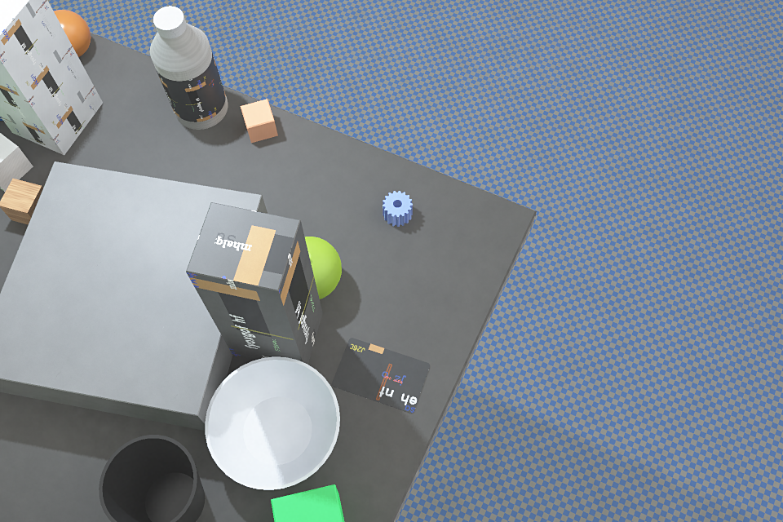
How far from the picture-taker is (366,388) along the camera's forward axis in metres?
0.849

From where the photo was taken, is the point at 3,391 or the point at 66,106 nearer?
the point at 3,391

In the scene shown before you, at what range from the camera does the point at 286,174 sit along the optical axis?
95.5cm

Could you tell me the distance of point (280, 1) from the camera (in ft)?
6.740

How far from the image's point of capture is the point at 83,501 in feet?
2.652

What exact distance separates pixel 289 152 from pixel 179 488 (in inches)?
14.95

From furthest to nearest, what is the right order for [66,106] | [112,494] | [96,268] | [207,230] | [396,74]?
[396,74] > [66,106] > [96,268] > [112,494] > [207,230]

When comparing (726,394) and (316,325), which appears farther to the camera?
(726,394)

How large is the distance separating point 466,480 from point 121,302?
918mm

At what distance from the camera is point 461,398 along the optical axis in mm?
1639

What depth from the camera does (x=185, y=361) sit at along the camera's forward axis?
2.630 feet

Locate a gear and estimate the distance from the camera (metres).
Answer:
(397, 208), 0.909 metres

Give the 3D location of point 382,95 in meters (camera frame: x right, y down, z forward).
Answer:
(-0.021, -0.370, 1.935)

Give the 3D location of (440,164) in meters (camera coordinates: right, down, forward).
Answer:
(0.104, -0.208, 1.858)

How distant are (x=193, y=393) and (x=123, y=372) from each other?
0.070m

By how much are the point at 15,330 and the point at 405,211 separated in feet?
1.310

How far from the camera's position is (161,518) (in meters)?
0.797

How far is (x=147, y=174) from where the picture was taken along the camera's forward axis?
3.141ft

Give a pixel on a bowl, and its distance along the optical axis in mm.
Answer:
(272, 423), 833 mm
